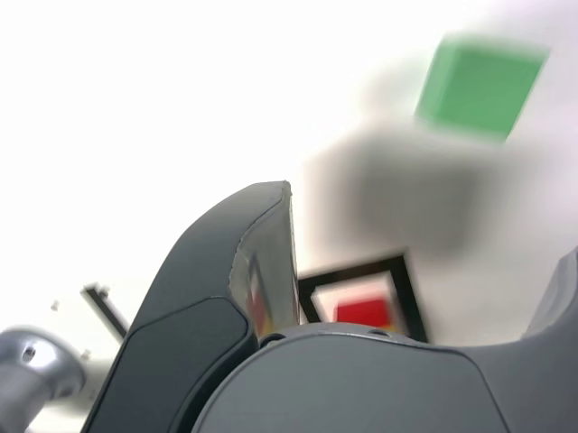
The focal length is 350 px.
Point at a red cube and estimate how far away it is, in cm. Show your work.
Location: (367, 313)
Endpoints: (336, 305), (390, 313)
Apparent span = √((390 − 336)² + (313 − 305)²) = 55 px
Physical span ≈ 4.3 cm
Distance from the camera = focal length × physical span ÷ apparent span = 350 × 4.3 ÷ 55 = 27.4 cm
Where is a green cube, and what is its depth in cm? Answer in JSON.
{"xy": [480, 87], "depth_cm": 16.6}
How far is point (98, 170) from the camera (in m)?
0.264
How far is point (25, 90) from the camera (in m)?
0.243
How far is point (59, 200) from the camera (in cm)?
28.3
